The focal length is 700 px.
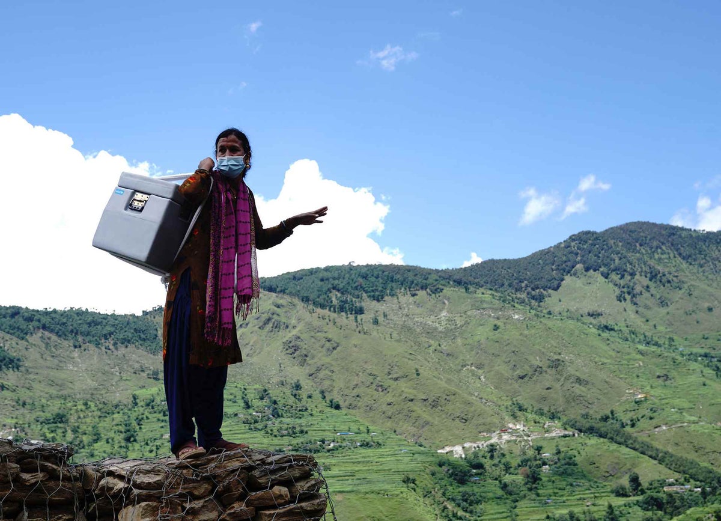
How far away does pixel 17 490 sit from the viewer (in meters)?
3.76

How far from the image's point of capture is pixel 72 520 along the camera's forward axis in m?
3.95

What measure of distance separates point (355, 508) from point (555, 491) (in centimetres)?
2203

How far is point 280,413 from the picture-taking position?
255 feet

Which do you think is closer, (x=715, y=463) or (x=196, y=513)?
(x=196, y=513)

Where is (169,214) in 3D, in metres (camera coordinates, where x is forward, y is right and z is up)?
(4.43, -1.21, 0.29)

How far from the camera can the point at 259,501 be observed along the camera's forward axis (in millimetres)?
4152

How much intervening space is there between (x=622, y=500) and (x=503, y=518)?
11.9 metres

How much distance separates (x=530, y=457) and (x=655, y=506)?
16229 mm

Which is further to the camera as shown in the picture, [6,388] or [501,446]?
[501,446]

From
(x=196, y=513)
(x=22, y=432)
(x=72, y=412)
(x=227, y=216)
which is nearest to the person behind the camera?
(x=196, y=513)

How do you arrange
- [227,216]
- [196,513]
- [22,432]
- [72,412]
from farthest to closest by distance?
[72,412] > [22,432] > [227,216] > [196,513]

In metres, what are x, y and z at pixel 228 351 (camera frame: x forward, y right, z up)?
(4.65, -0.88, -0.61)

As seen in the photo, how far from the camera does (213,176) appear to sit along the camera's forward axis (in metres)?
4.77

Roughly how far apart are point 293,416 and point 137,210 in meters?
76.3

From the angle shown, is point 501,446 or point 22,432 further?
point 501,446

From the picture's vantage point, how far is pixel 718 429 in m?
79.5

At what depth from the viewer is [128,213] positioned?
4426mm

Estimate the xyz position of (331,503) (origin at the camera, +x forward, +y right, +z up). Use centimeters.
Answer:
(418, -17, -146)

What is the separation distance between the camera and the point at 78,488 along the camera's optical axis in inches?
158

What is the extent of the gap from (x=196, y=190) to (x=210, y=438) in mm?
1652

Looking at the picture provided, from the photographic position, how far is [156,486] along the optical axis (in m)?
3.97

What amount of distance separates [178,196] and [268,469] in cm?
181
